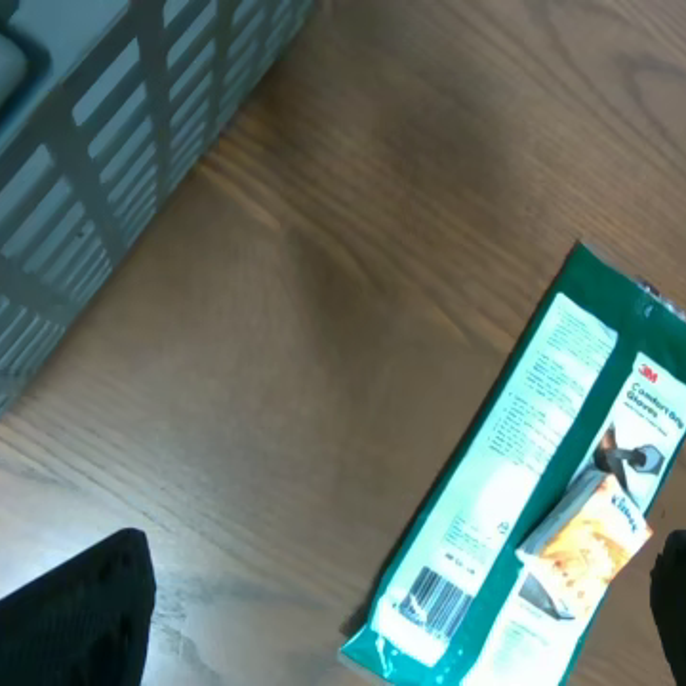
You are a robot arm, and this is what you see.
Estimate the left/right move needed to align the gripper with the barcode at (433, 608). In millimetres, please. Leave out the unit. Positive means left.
-16

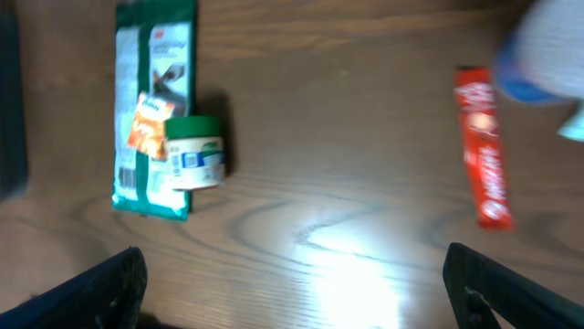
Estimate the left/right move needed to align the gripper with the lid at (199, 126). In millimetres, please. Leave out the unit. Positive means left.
104

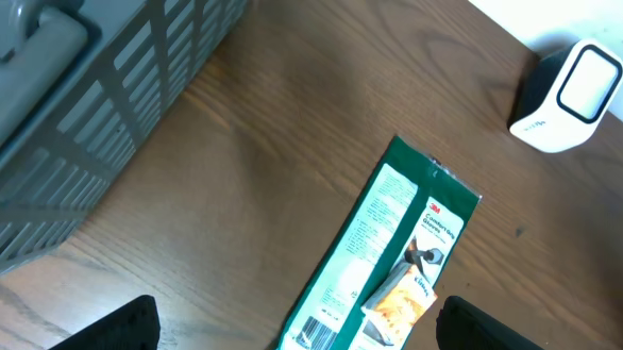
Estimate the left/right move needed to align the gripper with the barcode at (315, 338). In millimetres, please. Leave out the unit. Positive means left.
-16

